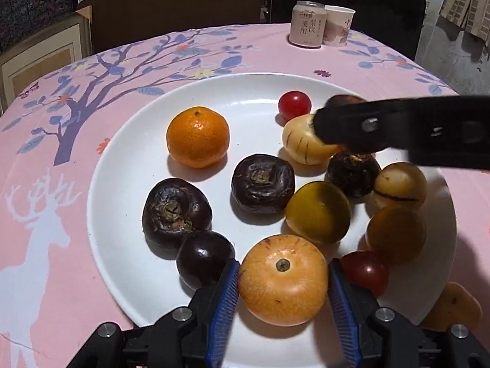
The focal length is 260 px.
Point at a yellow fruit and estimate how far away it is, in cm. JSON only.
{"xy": [282, 287], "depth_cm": 10.2}
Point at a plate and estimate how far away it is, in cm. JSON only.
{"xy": [119, 195], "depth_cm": 14.8}
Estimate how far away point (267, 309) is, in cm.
10.2
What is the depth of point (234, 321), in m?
0.122
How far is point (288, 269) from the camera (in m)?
0.107
